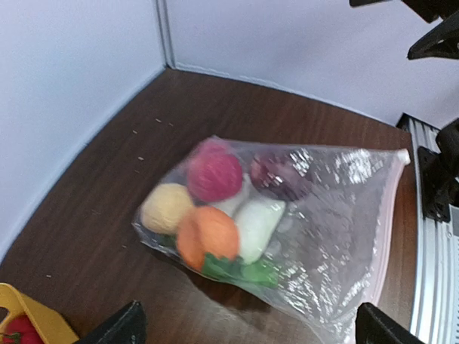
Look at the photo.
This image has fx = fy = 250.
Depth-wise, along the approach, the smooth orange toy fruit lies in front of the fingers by 16.6 centimetres.
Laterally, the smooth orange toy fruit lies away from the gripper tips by 4.7 centimetres to the left.
